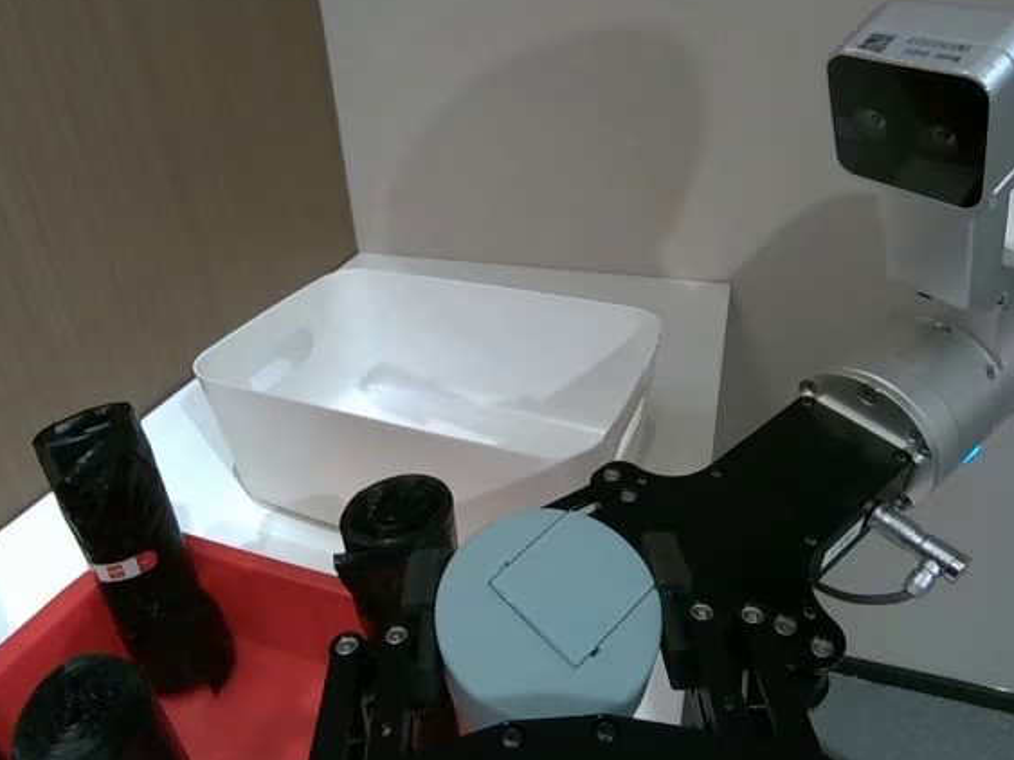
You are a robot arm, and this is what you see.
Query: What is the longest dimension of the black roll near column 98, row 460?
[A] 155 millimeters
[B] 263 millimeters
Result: [A] 155 millimeters
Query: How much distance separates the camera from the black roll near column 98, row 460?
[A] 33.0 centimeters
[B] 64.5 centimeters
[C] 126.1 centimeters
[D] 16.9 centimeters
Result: [A] 33.0 centimeters
